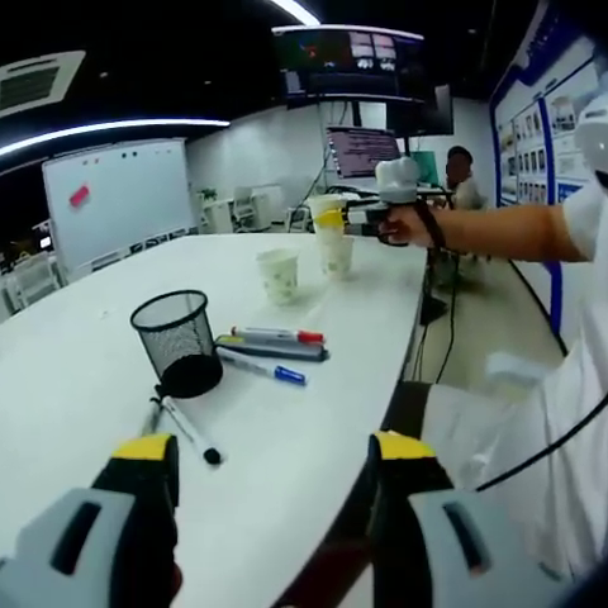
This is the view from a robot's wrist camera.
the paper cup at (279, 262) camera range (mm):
416
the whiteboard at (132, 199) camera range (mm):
1240
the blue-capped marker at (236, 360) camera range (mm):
326
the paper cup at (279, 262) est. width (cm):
6
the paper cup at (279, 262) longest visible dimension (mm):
98
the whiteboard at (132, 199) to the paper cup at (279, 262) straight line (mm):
1259
